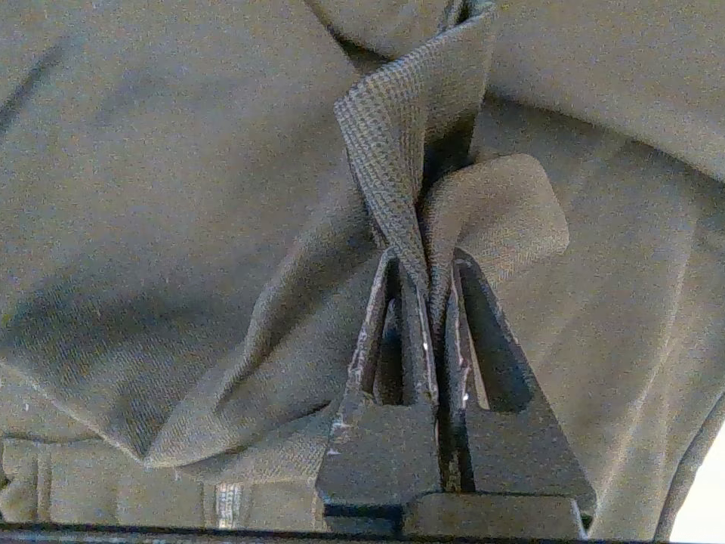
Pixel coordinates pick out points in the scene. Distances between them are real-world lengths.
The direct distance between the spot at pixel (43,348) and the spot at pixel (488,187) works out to 17.2cm.
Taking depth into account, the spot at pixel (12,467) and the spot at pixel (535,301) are 24.0cm apart.
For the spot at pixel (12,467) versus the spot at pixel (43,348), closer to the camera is the spot at pixel (43,348).
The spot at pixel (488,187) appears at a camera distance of 13.9cm.
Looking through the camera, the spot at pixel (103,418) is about 17.4cm away.
